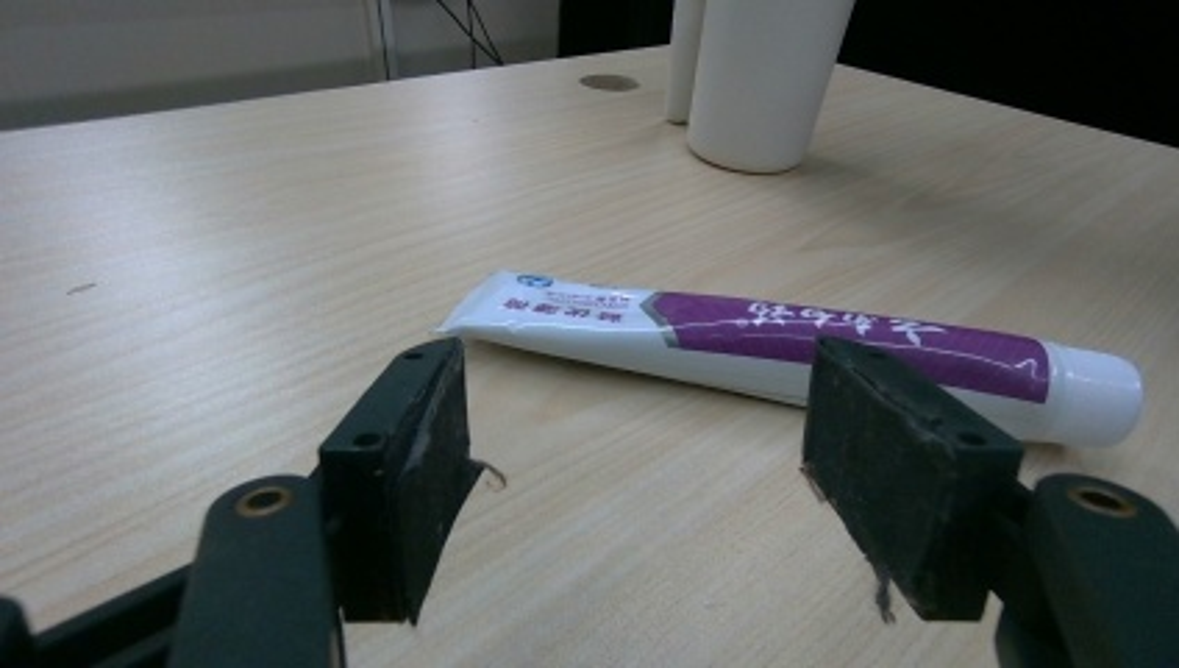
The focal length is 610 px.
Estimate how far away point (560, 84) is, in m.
0.465
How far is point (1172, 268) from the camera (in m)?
0.277
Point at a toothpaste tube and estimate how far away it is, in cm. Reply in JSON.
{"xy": [1058, 393], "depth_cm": 15.9}
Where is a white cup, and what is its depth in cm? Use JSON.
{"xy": [754, 48], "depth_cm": 29.6}
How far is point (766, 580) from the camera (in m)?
0.140
